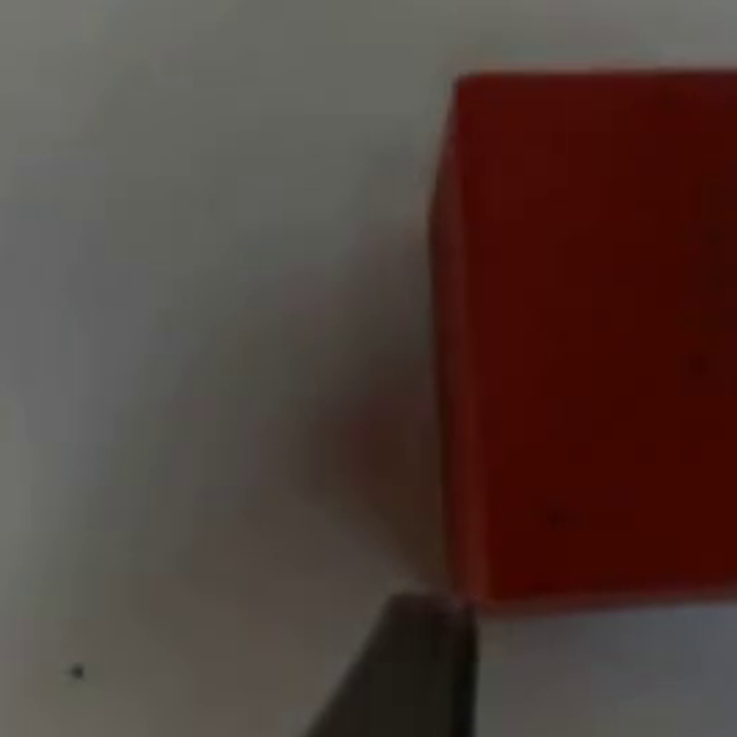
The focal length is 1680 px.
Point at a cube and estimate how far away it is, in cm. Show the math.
Position in the image: (716, 357)
Endpoints: (709, 72), (735, 593)
Apparent size = sqrt((735 - 709)^2 + (593 - 72)^2) = 522 px
Actual size: about 4.8 cm
Distance from the camera = focal length * actual size / apparent size = 1680 * 4.8 / 522 = 15.4 cm
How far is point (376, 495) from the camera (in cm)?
19.4
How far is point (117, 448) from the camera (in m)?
0.19
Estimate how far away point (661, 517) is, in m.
0.14
